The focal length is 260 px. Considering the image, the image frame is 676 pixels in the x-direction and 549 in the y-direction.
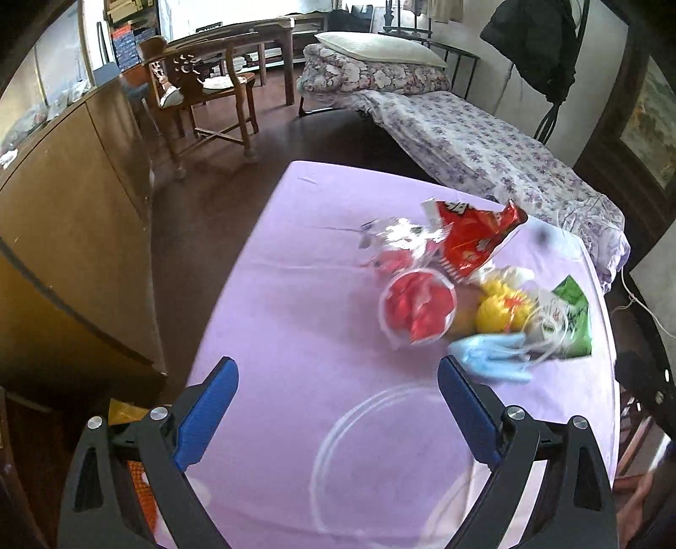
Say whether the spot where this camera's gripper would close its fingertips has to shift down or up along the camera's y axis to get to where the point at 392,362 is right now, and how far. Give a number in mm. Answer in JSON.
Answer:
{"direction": "down", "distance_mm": 23}

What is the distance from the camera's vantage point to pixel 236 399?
0.171 meters

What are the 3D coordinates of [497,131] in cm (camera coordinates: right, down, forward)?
(76.1, -74.7, 90.3)

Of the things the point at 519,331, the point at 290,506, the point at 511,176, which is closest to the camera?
the point at 290,506

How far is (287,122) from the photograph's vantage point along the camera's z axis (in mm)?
1418

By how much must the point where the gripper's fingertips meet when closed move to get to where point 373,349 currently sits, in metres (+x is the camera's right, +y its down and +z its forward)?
(0.027, 0.013, 0.066)

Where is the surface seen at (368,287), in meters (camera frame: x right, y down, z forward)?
(0.026, 0.000, 0.225)

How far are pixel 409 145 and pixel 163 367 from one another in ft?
3.630

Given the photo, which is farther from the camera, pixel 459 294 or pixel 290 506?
pixel 459 294

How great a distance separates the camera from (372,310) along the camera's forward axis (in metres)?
0.214

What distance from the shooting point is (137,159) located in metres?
0.828

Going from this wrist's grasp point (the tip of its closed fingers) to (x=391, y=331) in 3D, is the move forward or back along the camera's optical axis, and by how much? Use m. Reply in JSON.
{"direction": "forward", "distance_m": 0.056}

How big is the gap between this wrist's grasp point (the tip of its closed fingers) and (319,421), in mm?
71

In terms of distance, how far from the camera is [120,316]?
467 mm

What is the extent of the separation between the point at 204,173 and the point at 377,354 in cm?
134.0

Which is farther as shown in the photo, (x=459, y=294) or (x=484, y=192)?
(x=484, y=192)

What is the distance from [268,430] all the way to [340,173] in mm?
295

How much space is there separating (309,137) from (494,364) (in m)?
1.490

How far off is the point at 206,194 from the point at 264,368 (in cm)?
112.6

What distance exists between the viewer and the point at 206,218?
96.1 centimetres

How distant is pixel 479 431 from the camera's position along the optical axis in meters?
0.067

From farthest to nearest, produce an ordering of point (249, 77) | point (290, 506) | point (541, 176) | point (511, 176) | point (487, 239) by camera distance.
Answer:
point (249, 77) → point (541, 176) → point (511, 176) → point (487, 239) → point (290, 506)

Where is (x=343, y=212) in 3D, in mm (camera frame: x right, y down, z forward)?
(5, -81, 272)

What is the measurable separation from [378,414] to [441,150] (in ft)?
2.726

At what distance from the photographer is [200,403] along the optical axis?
7.4 cm

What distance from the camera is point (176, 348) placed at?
2.241 ft
